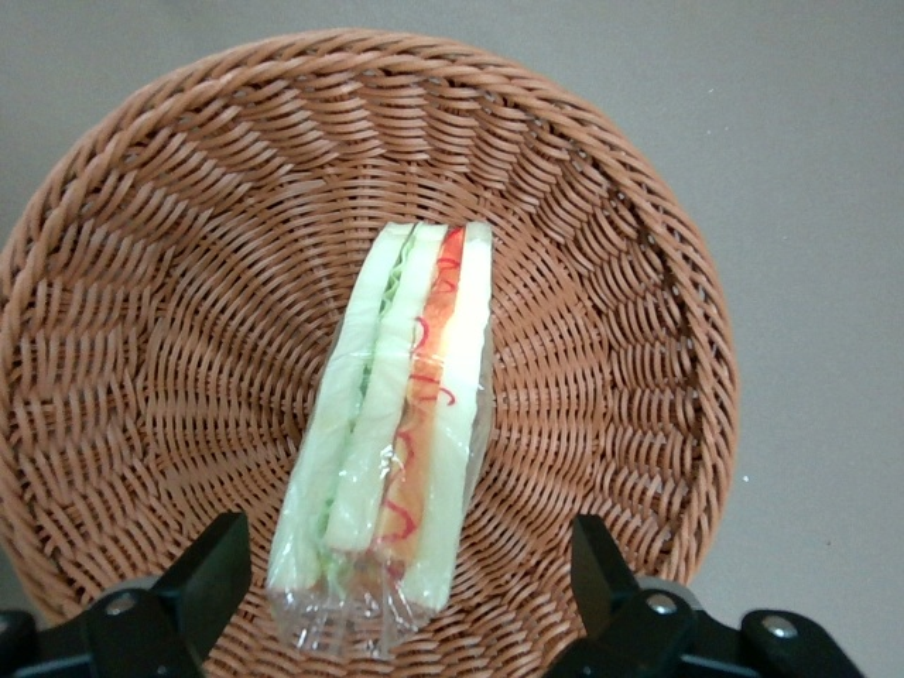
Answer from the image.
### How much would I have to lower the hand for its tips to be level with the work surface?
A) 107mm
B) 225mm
A)

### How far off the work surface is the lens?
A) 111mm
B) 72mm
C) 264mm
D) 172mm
C)

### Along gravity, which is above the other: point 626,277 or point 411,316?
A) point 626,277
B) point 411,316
B)

